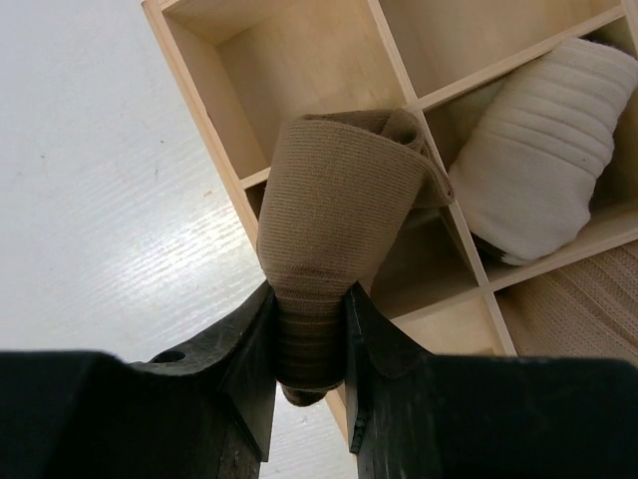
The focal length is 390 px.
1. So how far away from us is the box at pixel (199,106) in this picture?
Roughly 0.157 metres
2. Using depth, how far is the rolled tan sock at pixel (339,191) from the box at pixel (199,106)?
Roughly 0.081 metres
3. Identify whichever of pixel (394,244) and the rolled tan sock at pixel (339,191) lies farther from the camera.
Pixel (394,244)
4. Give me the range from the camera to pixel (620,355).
Roughly 0.152 metres
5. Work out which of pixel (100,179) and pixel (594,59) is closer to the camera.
Pixel (594,59)
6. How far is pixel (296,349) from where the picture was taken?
Roughly 0.117 metres
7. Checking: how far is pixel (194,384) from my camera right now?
Roughly 0.052 metres
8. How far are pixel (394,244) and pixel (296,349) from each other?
Roughly 0.101 metres
